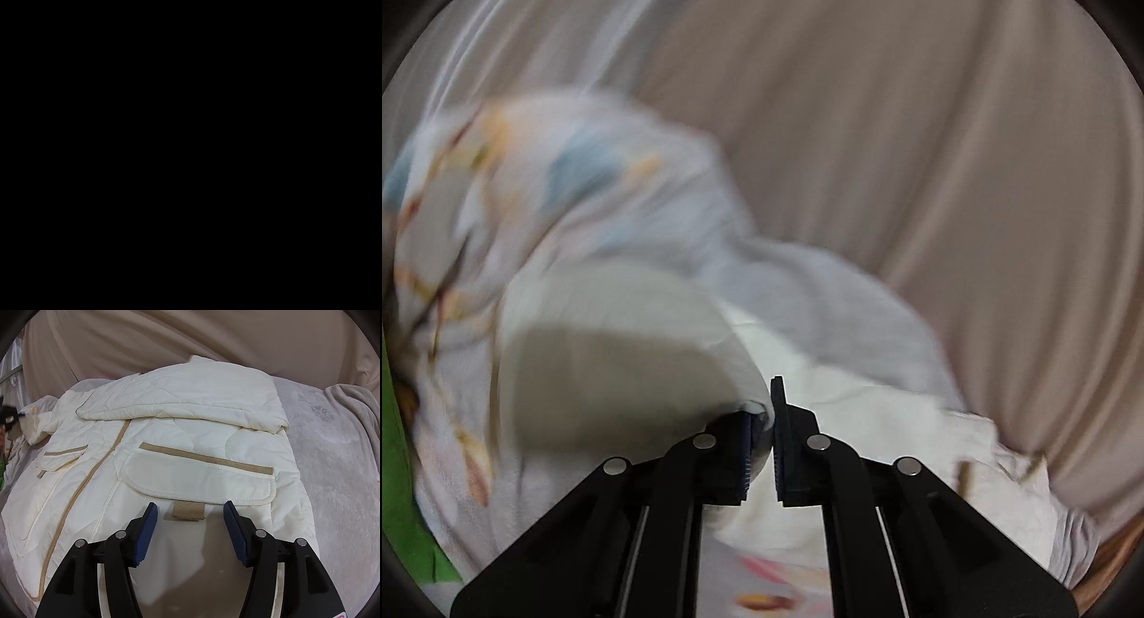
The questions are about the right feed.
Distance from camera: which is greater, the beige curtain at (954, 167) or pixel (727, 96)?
Farther: pixel (727, 96)
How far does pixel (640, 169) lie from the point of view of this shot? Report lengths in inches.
Roughly 8.9 inches.
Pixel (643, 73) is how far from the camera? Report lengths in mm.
241 millimetres, roughly.
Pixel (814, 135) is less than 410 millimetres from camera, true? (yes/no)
Yes
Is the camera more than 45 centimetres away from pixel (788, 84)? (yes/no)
No
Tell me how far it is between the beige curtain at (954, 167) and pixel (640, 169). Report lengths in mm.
Around 317 millimetres.
